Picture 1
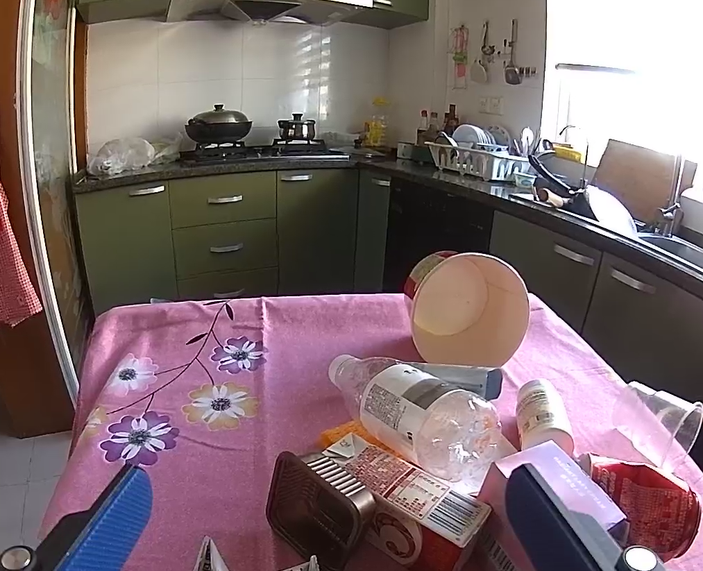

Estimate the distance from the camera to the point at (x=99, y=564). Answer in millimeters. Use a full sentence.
The camera sees the point at (x=99, y=564) at a depth of 66 millimeters.
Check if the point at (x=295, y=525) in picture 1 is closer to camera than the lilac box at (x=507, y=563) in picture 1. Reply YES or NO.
NO
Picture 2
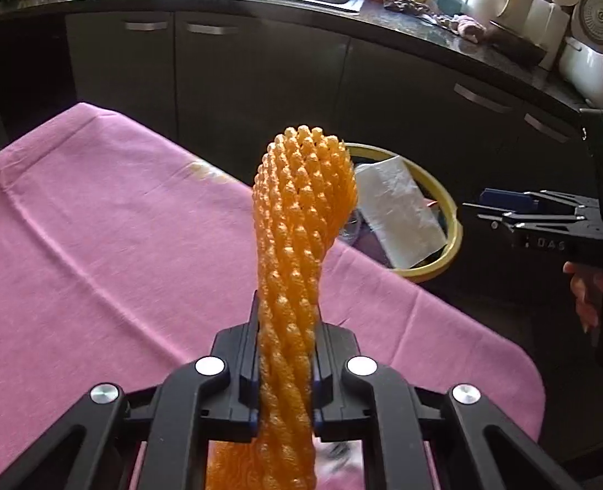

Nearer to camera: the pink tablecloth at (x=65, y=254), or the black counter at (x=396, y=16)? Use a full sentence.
Out of the pink tablecloth at (x=65, y=254) and the black counter at (x=396, y=16), closest to the camera is the pink tablecloth.
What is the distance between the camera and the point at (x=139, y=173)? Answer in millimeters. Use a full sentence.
The point at (x=139, y=173) is at a depth of 296 millimeters.
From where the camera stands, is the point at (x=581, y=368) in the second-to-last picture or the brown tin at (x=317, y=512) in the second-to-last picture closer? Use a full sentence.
Of the two, the point at (x=581, y=368) in the second-to-last picture and the brown tin at (x=317, y=512) in the second-to-last picture, the one nearest the camera is the brown tin at (x=317, y=512) in the second-to-last picture.
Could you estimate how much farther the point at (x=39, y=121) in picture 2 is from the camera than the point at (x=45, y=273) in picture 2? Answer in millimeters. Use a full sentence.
The difference in camera distance, the point at (x=39, y=121) in picture 2 minus the point at (x=45, y=273) in picture 2, is 747 millimeters.
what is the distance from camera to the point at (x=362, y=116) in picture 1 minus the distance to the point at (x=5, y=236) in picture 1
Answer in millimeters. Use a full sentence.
The depth gap between the point at (x=5, y=236) in picture 1 and the farther point at (x=362, y=116) in picture 1 is 1557 millimeters.
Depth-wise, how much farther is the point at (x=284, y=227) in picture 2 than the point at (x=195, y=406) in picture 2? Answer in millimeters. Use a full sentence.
Along the depth axis, the point at (x=284, y=227) in picture 2 lies beyond the point at (x=195, y=406) in picture 2 by 52 millimeters.
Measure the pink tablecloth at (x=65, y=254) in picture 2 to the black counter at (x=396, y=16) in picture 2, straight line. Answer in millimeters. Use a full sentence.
The real-world distance between the pink tablecloth at (x=65, y=254) in picture 2 and the black counter at (x=396, y=16) in picture 2 is approximately 834 millimeters.
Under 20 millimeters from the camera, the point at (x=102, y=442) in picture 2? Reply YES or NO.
NO
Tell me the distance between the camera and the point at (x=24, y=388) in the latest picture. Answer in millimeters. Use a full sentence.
The point at (x=24, y=388) in the latest picture sits 154 millimeters from the camera.
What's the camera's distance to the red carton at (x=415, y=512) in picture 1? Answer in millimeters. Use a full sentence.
The camera is separated from the red carton at (x=415, y=512) in picture 1 by 217 millimeters.
